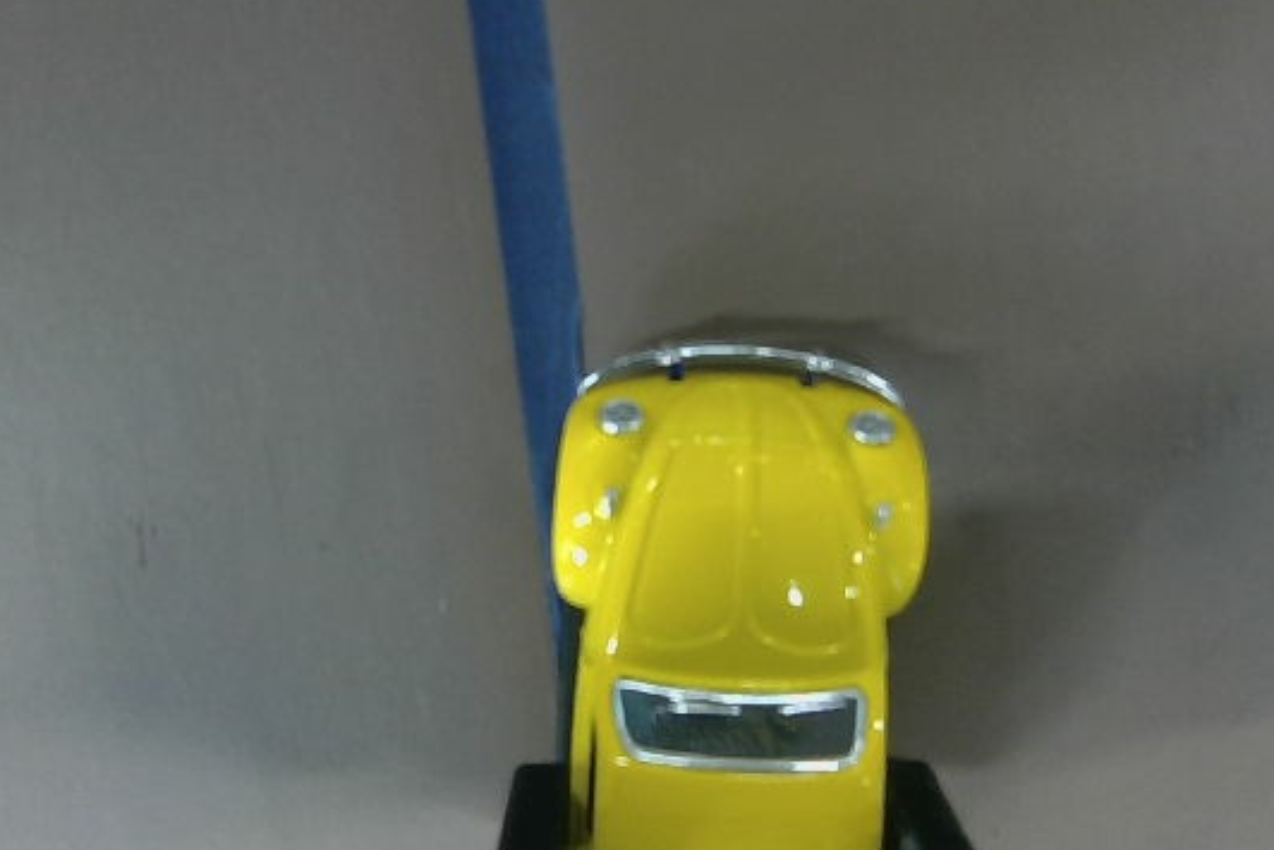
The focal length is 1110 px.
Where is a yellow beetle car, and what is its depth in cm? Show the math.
Position in the image: (741, 527)
Edges: (578, 671), (884, 671)
Size in the image = 884 - 578 = 306 px
Actual size: about 3.5 cm
Distance from the camera = focal length * actual size / size in the image = 1110 * 3.5 / 306 = 12.7 cm
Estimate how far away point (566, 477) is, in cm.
13.7
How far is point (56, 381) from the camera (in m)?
0.16
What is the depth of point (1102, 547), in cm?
16.4
